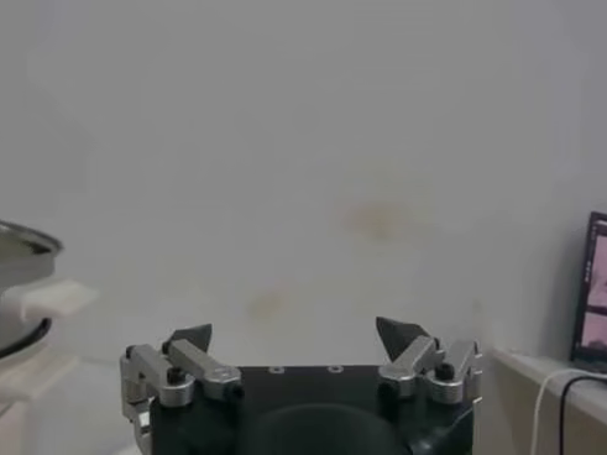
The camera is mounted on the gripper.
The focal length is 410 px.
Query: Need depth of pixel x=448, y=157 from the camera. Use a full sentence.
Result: Pixel x=448, y=157 appears at a camera distance of 70.1cm.
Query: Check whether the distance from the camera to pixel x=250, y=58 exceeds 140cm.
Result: no
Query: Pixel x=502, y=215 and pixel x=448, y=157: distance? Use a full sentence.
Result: Taking depth into account, pixel x=502, y=215 and pixel x=448, y=157 are 13.7cm apart.
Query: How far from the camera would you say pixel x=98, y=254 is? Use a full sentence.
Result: Pixel x=98, y=254 sits 63.7cm from the camera.
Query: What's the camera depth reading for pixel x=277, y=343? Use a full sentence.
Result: In camera coordinates, pixel x=277, y=343 has a depth of 67.1cm.
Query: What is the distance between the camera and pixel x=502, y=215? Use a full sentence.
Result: Relative to the camera, pixel x=502, y=215 sits at a depth of 71.3cm.
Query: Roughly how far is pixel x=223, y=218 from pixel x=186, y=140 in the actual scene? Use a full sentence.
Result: The Euclidean distance from pixel x=223, y=218 to pixel x=186, y=140 measures 13.9cm.
